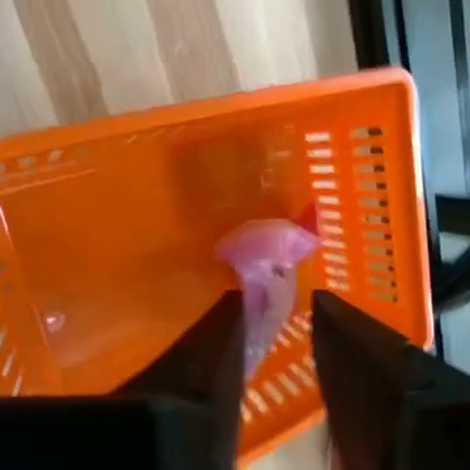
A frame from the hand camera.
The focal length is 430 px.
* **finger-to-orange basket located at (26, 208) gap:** 3.8 in.
